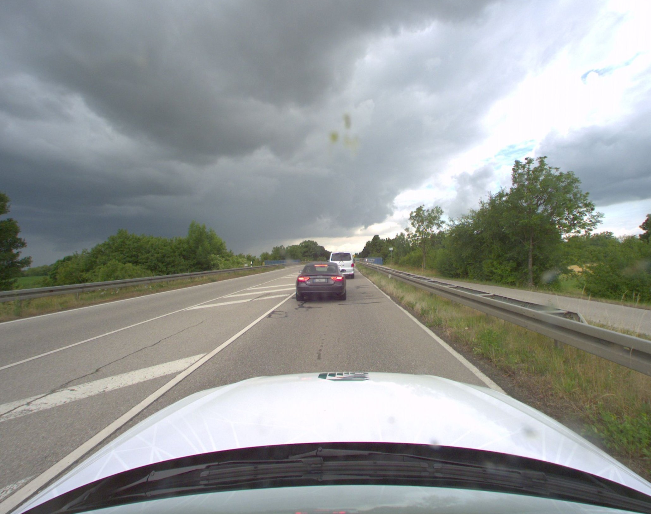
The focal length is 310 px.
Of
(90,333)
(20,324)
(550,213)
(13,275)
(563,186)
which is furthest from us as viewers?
(13,275)

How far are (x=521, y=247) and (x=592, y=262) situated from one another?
137 inches

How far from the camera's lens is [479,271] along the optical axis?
17.9 meters

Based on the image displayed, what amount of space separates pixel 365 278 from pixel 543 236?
11396 millimetres

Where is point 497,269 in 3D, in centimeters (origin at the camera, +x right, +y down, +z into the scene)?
(926, 67, 1604)

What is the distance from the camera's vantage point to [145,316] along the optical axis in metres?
8.80

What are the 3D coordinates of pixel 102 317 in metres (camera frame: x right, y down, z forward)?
(-6.19, 1.66, 8.82)

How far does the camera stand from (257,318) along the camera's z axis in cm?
790

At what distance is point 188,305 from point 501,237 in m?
16.0

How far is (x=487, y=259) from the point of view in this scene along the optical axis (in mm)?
16973

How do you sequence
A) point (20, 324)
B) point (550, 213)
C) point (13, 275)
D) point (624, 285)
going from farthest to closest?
point (13, 275) → point (550, 213) → point (624, 285) → point (20, 324)

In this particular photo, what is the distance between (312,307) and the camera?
9692 mm

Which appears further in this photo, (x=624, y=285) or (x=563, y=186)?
(x=563, y=186)

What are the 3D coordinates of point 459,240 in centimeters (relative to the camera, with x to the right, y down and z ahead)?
(879, -105, 1966)

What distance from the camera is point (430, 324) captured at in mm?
6562

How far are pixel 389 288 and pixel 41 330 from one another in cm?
1113

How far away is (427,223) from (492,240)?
13.8m

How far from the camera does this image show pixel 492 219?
591 inches

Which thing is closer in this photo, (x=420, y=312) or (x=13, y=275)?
(x=420, y=312)

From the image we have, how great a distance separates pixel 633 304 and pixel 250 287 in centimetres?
1546

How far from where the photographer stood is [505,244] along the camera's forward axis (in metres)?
17.1

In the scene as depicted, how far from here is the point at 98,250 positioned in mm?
26295

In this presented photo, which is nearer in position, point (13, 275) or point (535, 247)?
point (535, 247)
